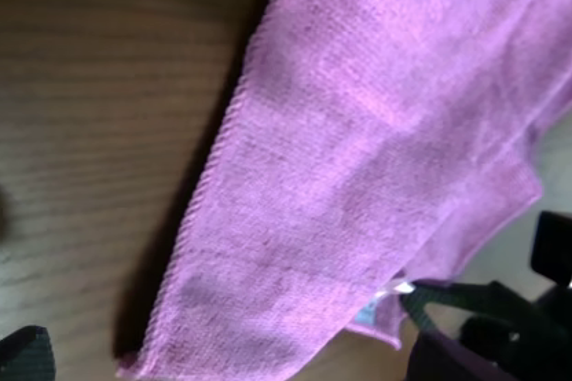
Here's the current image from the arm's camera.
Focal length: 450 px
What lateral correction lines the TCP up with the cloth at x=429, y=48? right: 8.1 centimeters
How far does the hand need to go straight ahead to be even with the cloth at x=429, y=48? 11.2 centimeters
